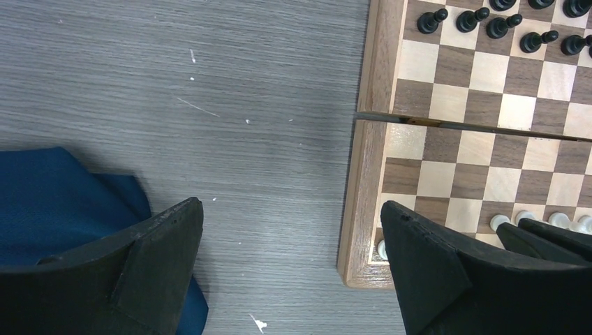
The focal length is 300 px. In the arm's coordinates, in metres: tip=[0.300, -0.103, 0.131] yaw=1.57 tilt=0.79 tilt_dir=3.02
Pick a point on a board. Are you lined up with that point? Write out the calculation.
Board: at (449, 76)
Going straight down, the gripper lands at: (277, 177)
Gap right in the image ≈ 0.135 m
Gap up in the image ≈ 0.083 m
Image right, in the arm's axes = (cos(yaw), sin(yaw)) = (cos(1.57), sin(1.57)) = (0.001, 1.000)
Image up, in the arm's axes = (-sin(yaw), cos(yaw)) = (-1.000, 0.001)
Move = gap right * image right + gap up * image up = 0.135 * (0.001, 1.000) + 0.083 * (-1.000, 0.001) = (-0.083, 0.135) m
New position = tip + move = (0.300, -0.103) + (-0.083, 0.135) = (0.217, 0.032) m
Length of the move = sqrt((-0.083)^2 + 0.135^2) = 0.158 m
Lined up (within 0.02 m)? 0.158 >= 0.02, so no
